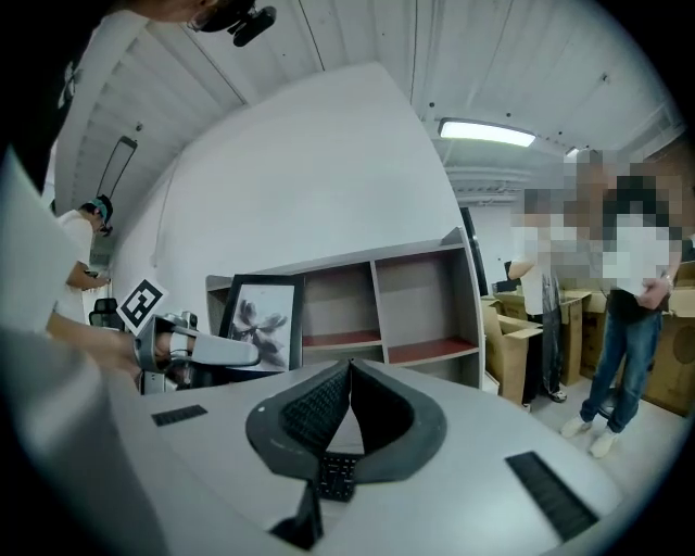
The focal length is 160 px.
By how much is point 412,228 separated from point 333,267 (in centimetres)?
30.7

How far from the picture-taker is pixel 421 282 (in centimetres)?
50.6

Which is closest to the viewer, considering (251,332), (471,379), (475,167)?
(251,332)

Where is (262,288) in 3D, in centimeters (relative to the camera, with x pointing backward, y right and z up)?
(-23.0, -13.1, -1.6)

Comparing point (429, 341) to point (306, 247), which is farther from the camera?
point (306, 247)

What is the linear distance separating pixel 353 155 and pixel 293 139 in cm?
36.9

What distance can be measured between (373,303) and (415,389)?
46.9 centimetres

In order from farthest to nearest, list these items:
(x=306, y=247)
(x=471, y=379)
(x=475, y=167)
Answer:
(x=475, y=167) → (x=306, y=247) → (x=471, y=379)

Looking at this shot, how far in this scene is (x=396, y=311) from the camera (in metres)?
0.512

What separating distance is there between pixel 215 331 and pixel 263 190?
649 millimetres

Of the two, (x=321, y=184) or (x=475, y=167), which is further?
(x=475, y=167)

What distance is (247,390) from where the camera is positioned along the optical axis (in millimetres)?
61

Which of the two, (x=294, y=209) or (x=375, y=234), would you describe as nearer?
(x=375, y=234)

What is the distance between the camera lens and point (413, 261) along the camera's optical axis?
496 millimetres

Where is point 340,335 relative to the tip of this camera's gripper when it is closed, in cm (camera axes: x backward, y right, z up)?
(-41.3, -2.1, -13.4)

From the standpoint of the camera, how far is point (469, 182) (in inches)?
99.00

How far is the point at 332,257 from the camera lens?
56.4 centimetres

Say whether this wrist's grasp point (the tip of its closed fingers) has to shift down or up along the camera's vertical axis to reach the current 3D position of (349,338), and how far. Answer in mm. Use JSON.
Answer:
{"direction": "down", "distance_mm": 126}

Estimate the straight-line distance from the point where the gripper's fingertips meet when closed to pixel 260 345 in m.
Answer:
0.140

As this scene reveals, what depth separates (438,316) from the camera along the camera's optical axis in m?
0.487

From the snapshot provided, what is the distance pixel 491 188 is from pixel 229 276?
4.611 meters

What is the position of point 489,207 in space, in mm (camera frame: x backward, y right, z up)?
(-3004, 3310, 1654)

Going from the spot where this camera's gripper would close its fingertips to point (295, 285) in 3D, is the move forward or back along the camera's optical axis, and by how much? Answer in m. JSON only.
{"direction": "forward", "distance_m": 0.135}

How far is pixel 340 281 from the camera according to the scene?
0.558 metres

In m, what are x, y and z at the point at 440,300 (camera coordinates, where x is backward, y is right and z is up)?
(-0.490, 0.296, -0.073)

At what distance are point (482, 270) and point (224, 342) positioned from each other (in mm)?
4112

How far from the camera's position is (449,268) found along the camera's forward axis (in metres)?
0.485
